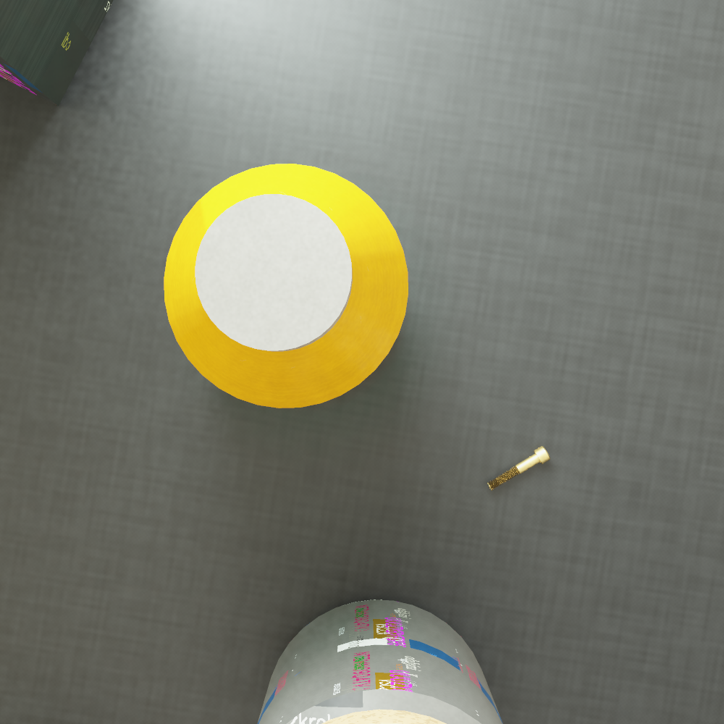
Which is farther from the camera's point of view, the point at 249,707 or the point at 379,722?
the point at 249,707

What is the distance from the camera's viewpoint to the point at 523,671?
0.43m

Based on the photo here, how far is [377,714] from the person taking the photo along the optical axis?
293 millimetres

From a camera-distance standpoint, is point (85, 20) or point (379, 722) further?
point (85, 20)

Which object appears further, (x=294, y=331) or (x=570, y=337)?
(x=570, y=337)

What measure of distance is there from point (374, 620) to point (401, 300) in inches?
4.18

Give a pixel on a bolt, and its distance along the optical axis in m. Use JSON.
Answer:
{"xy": [521, 467], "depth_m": 0.425}

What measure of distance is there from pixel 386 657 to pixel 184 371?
0.413ft

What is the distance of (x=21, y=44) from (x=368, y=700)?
18.7cm

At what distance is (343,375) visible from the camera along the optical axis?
0.32 meters

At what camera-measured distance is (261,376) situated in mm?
310

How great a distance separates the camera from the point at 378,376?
0.43 metres

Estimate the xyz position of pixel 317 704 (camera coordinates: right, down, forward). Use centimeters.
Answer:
(-0.9, 7.2, 30.5)

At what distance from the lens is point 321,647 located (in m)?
0.37

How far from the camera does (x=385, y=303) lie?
1.030 feet

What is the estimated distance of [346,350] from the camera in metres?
0.31

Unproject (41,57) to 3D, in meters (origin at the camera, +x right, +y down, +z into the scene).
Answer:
(-0.086, -0.082, 0.391)

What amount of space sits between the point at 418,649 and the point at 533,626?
83mm
